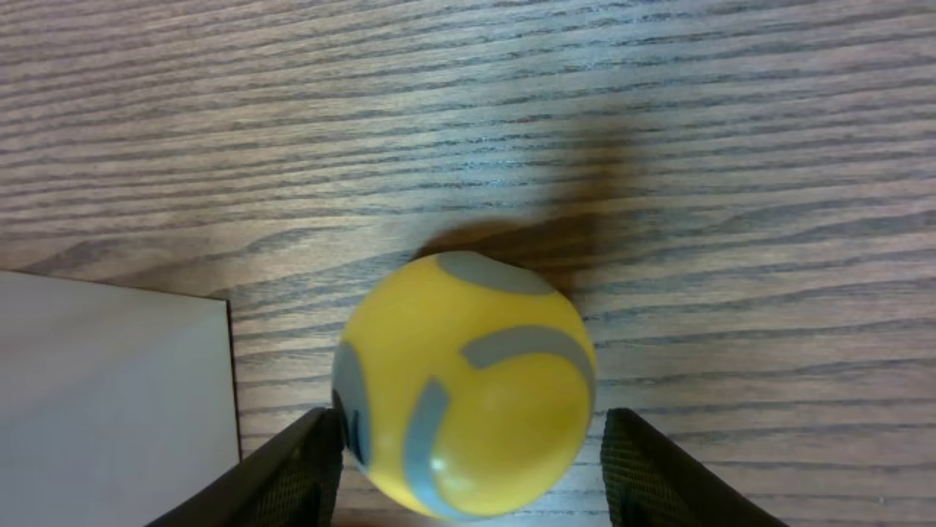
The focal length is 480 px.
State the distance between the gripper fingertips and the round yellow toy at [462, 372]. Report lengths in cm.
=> 1.6
